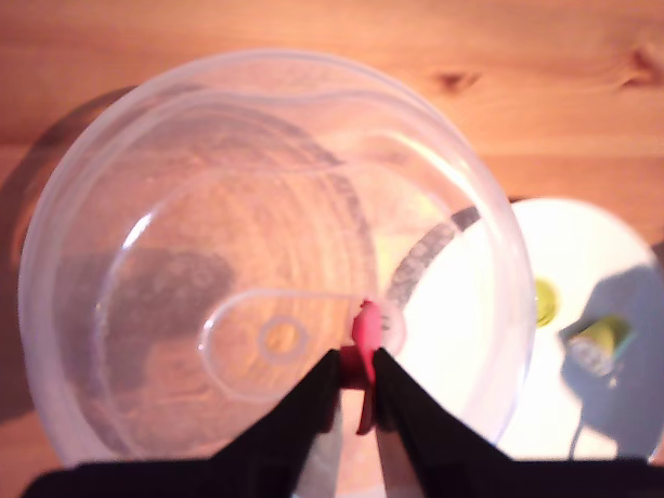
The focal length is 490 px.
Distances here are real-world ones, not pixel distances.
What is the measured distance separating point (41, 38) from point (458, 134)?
0.219m

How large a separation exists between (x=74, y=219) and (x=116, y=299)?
0.041 m

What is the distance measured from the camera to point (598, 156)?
0.323 metres

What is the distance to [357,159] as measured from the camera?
0.275 m

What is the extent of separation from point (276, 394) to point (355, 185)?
12.2 centimetres

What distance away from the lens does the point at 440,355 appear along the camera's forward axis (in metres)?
0.275

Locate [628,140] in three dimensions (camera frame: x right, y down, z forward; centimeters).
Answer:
(20.0, -7.4, 33.0)

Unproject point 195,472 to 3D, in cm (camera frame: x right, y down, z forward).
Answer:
(-1.6, 2.6, 5.7)

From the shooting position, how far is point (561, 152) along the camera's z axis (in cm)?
31.5

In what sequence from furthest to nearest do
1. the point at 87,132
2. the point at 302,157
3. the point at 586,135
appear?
the point at 586,135, the point at 302,157, the point at 87,132

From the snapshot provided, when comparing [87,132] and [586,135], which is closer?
[87,132]

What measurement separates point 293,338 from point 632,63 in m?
0.292

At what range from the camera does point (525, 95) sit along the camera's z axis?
308 mm

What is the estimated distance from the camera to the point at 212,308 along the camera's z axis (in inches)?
9.92

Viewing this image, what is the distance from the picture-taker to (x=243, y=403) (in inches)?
10.05

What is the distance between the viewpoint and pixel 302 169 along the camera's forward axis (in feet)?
0.875

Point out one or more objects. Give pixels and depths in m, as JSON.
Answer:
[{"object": "dome", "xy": [203, 262], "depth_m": 0.249}]
